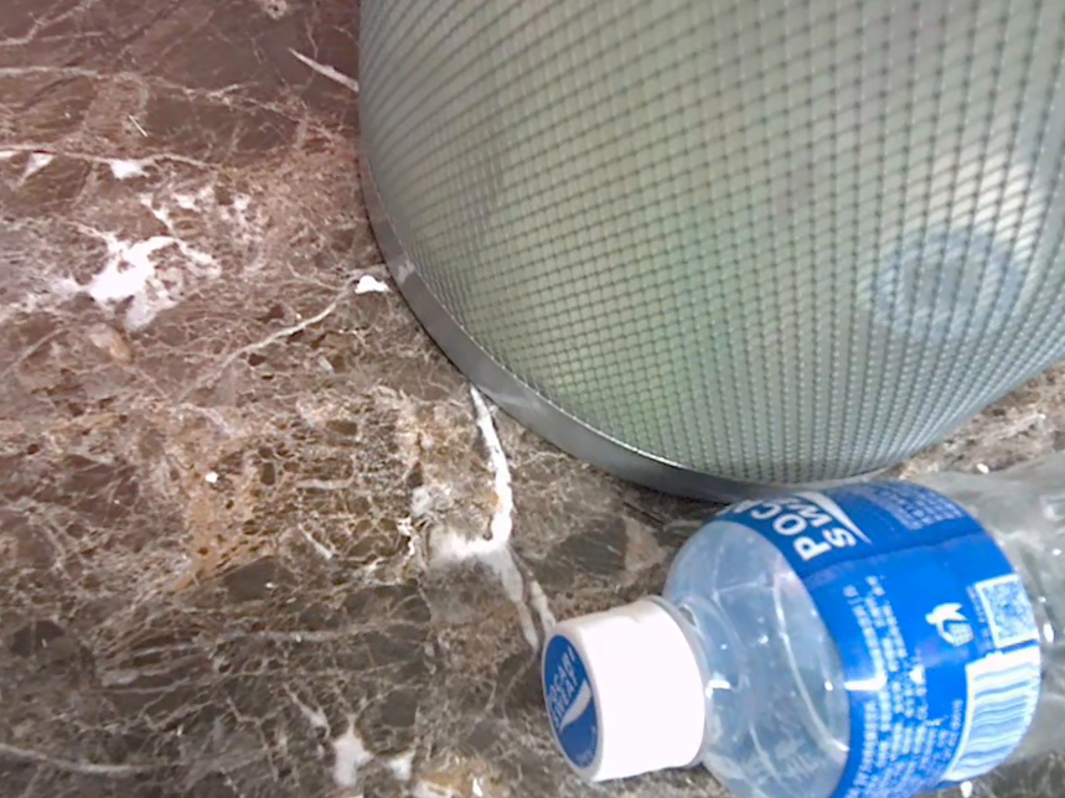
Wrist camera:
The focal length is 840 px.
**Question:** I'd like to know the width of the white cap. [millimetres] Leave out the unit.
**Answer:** 32

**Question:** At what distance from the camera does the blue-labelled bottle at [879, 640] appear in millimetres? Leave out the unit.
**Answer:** 154

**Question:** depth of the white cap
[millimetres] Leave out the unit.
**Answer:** 157

